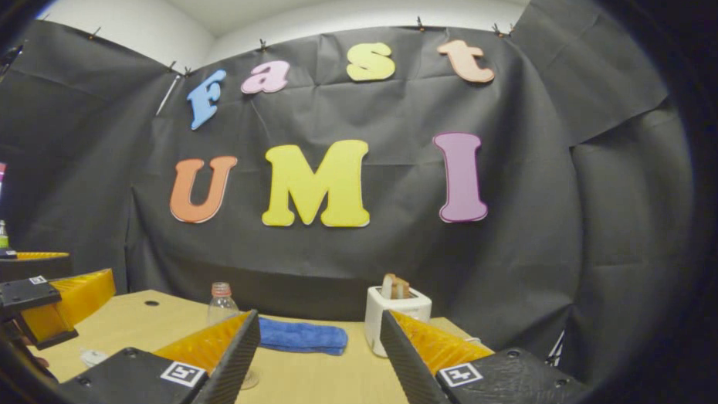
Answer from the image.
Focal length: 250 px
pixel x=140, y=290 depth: 79.3 cm
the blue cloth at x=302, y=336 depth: 53.8 cm
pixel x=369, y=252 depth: 74.8 cm
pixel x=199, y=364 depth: 6.2 cm
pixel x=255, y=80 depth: 98.7 cm
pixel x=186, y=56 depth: 120.1 cm
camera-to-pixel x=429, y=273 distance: 72.3 cm
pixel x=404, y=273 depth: 73.4 cm
